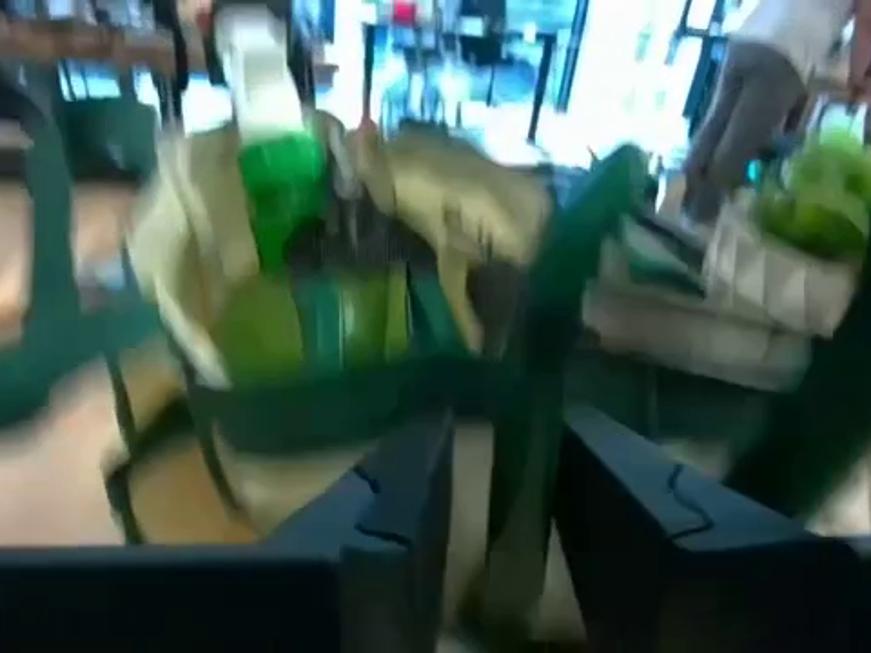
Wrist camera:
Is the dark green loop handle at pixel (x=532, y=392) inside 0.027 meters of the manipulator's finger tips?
Yes
